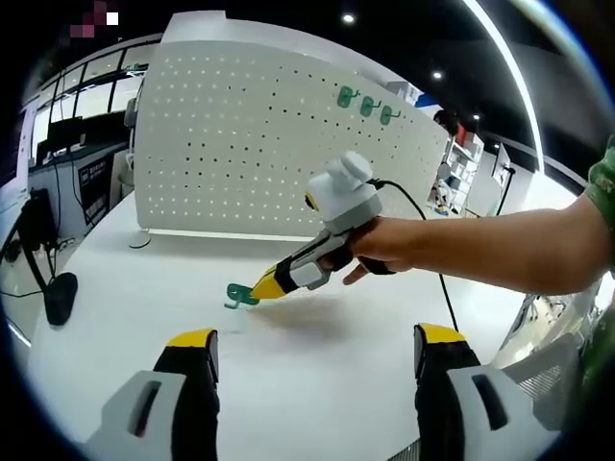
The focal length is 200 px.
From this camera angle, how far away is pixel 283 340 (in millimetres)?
224

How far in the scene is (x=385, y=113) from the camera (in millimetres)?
352

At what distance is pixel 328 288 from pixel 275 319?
11.3 cm

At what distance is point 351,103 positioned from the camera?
0.322 m

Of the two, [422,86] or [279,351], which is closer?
[279,351]

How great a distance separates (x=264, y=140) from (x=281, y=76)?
121 mm

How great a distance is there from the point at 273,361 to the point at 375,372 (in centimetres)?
12.7

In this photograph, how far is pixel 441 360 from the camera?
62 mm

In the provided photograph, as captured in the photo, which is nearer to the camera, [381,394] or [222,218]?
[381,394]

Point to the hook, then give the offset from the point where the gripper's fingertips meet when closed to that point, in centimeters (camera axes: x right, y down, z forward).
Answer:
(238, 295), offset (-9.1, 2.5, 11.2)

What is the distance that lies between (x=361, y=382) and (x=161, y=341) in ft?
0.784

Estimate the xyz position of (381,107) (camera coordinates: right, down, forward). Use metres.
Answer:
(0.143, -0.266, 0.342)

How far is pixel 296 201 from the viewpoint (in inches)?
15.69

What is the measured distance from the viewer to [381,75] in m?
2.347

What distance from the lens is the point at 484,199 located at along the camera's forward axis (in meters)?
3.358

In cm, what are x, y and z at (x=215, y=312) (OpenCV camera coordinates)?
(-12.6, 10.0, 22.9)

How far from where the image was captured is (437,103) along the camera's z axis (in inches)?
110.49

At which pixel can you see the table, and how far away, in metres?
(317, 383), 0.181 metres

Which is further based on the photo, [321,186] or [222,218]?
[222,218]
